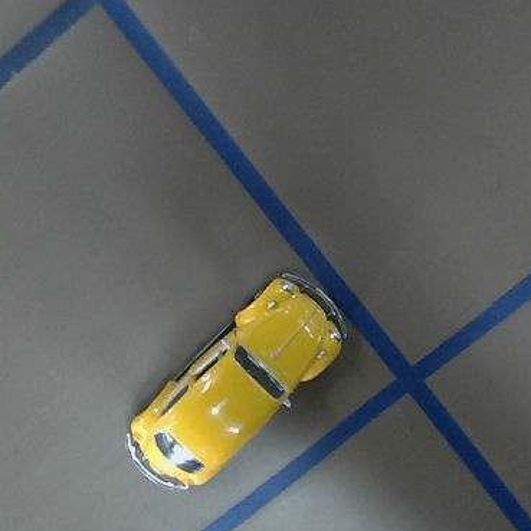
From end to end, how long is the car at (288, 334), in centimeters?
Answer:
13.3 cm
From this vantage point, how far off is the car at (288, 334), in centimeters?
Answer:
31.1 cm
